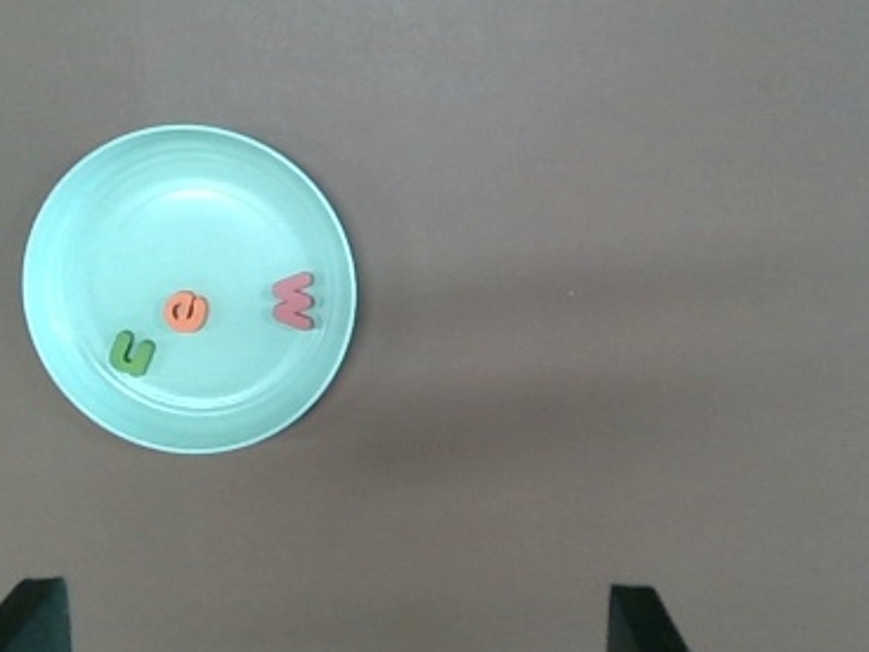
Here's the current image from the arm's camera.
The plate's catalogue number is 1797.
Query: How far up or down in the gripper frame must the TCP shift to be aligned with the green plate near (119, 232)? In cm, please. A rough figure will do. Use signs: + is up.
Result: +4
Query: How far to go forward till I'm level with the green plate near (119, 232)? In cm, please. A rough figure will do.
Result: 40
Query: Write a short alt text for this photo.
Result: Three colourful letters on a turquoise plate
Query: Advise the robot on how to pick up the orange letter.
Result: Grip the small orange letter gently by its outer edges, without pressing down hard on the plate.
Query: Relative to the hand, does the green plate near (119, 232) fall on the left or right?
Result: left
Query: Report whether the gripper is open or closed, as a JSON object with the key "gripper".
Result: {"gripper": "open"}
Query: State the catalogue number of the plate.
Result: The plate's catalogue number is 1797.
